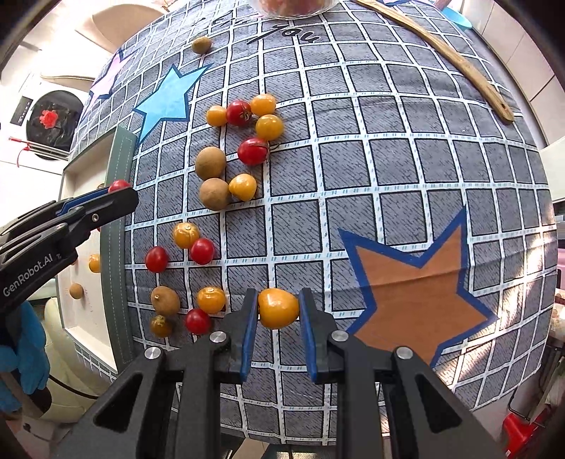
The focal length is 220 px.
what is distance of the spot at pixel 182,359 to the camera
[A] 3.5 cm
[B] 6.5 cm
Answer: [B]
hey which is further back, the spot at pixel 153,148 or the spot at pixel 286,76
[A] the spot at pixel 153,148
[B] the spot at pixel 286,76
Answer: [A]
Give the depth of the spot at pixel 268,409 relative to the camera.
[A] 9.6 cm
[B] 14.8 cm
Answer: [B]
